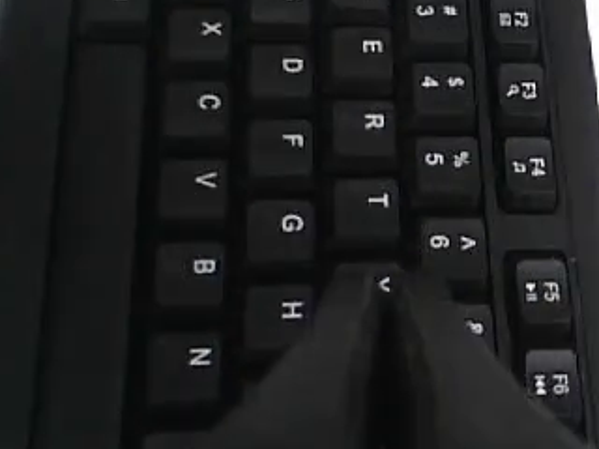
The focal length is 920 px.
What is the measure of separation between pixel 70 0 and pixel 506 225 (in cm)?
11.5

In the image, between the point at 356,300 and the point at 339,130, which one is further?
the point at 339,130

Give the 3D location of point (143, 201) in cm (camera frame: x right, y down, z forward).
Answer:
(-3.4, -0.5, 20.6)

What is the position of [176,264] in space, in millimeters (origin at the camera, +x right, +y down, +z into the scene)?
(-26, 8, 200)

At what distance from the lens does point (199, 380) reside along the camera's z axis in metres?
0.194

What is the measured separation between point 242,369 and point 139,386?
2.1 centimetres

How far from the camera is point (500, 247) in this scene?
0.204 metres

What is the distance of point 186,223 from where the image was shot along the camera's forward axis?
20.3cm

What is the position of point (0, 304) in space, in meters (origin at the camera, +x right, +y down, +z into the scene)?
(-0.062, 0.016, 0.202)

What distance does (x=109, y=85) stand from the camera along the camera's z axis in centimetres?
21.2

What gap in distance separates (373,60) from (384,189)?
0.105 feet

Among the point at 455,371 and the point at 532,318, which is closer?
the point at 455,371

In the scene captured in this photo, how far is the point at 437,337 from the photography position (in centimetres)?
9.7

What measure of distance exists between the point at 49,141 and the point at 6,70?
0.021 m

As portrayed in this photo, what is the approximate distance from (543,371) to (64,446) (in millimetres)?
97

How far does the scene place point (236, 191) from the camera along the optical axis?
0.207 m

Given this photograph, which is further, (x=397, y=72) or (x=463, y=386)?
(x=397, y=72)

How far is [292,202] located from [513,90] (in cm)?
5.8

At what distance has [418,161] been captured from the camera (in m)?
0.206

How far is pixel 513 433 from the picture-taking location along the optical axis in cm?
7.8

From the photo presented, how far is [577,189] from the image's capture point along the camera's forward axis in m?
0.208

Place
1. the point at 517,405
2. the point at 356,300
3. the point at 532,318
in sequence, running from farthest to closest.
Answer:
the point at 532,318, the point at 356,300, the point at 517,405

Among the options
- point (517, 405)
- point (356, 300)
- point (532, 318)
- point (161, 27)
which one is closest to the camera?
point (517, 405)
